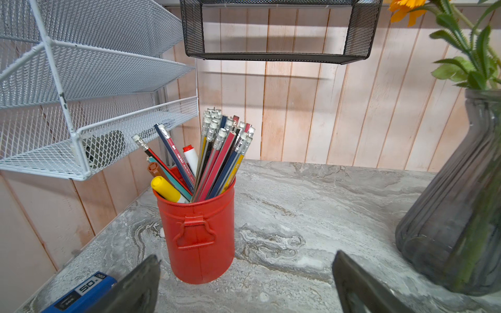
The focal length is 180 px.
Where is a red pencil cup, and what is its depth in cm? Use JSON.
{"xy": [199, 225], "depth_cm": 17.8}
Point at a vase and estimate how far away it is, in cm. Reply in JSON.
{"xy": [447, 234], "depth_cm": 21.0}
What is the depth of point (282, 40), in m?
0.414
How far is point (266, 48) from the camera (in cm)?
42.0
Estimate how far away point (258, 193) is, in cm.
37.9
